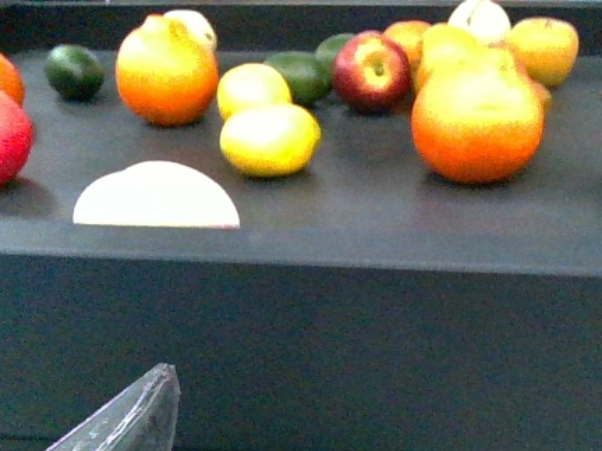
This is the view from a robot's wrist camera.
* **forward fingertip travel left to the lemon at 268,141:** 33 centimeters
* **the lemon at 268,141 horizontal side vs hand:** Left
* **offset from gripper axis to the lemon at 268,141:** Left by 7 centimeters, down by 6 centimeters
